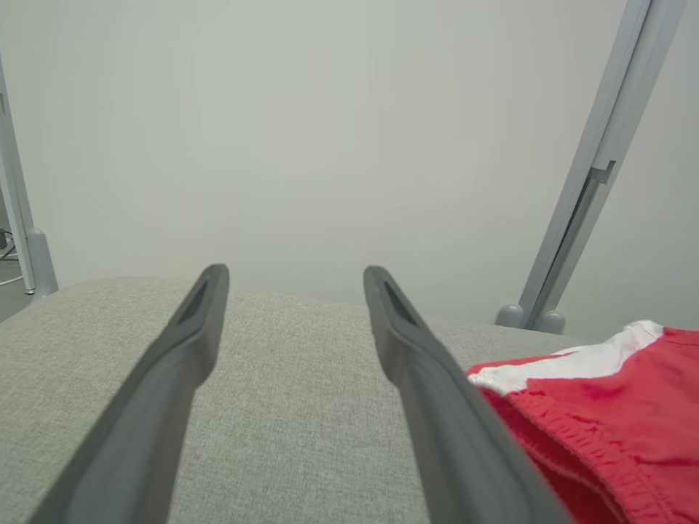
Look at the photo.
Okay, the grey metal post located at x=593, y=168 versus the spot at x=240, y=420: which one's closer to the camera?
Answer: the spot at x=240, y=420
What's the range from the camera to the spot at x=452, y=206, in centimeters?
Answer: 59.9 centimeters
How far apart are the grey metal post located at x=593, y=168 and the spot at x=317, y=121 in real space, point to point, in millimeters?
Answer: 422 millimeters
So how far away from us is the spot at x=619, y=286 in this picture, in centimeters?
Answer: 63.6 centimeters
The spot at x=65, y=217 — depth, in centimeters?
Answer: 66.4 centimeters
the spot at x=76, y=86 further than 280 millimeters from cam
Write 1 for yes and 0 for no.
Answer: 1
